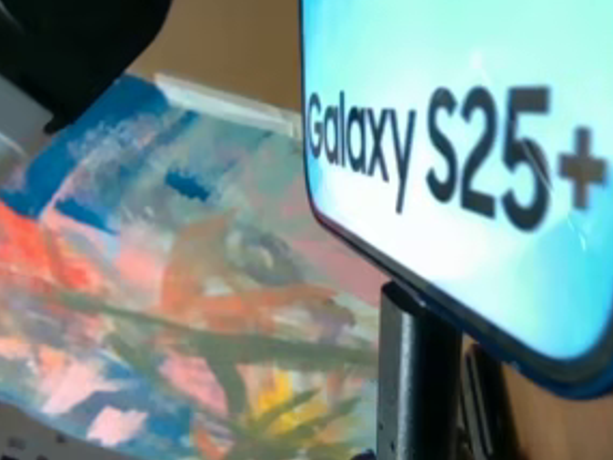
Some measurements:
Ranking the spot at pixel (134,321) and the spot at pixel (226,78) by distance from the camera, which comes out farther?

The spot at pixel (134,321).

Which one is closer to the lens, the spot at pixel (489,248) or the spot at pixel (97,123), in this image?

The spot at pixel (489,248).

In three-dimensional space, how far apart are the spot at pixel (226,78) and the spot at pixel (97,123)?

18.8 centimetres.

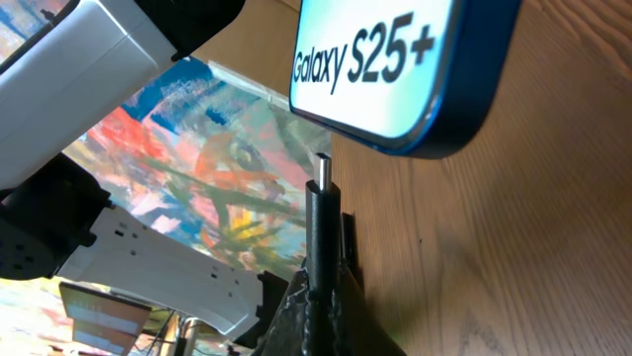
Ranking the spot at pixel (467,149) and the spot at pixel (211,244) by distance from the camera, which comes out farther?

The spot at pixel (211,244).

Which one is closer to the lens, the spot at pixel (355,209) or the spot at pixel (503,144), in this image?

The spot at pixel (503,144).

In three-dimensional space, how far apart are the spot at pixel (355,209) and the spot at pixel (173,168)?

71.8 centimetres.

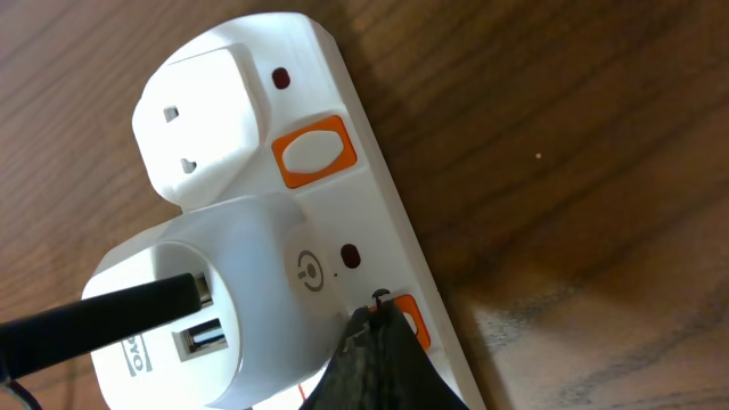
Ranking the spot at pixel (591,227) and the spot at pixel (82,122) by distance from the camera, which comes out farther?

The spot at pixel (82,122).

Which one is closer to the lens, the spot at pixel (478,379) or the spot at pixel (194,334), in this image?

The spot at pixel (194,334).

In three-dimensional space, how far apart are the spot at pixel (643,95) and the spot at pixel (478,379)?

9.1 centimetres.

